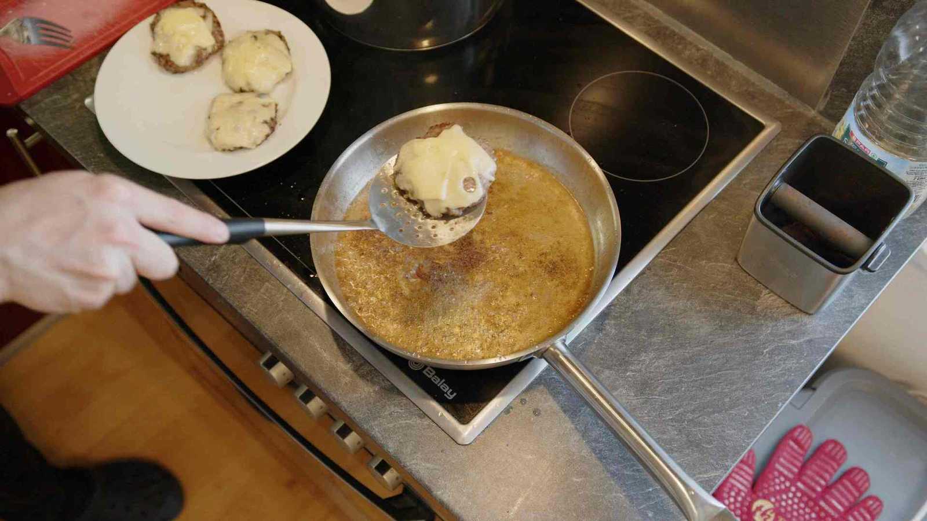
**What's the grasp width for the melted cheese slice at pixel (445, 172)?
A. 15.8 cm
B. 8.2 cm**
B

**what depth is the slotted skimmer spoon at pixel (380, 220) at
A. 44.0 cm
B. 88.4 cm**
B

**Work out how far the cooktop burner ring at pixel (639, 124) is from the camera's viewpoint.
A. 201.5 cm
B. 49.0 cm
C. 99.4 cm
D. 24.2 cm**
C

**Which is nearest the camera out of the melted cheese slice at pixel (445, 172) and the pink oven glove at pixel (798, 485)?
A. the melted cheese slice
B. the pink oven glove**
A

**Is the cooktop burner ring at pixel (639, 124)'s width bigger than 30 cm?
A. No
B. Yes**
A

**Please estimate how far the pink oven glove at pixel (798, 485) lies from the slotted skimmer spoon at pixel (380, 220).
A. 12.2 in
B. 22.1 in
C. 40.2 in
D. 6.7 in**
B

